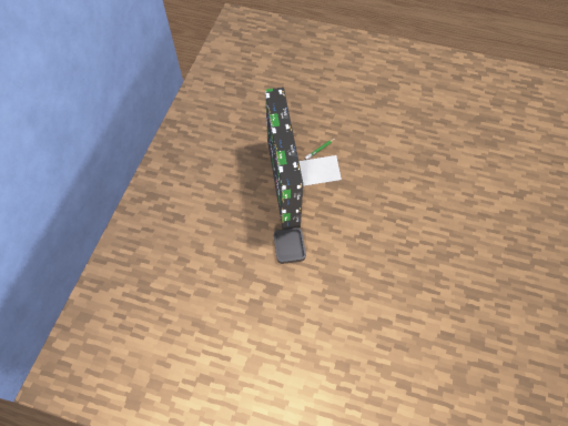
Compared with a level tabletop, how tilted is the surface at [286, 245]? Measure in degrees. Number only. 0
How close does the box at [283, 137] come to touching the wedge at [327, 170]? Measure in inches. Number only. 0.5
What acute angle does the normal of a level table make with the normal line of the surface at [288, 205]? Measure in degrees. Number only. 90
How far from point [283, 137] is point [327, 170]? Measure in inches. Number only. 7.4
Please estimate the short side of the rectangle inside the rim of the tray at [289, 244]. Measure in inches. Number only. 2.0
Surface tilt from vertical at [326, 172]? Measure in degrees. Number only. 71
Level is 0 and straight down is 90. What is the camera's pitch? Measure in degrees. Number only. 61
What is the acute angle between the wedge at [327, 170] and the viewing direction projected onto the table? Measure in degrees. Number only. 79
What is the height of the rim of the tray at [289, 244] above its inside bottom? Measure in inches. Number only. 0.3
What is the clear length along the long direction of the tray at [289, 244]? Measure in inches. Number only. 2.4
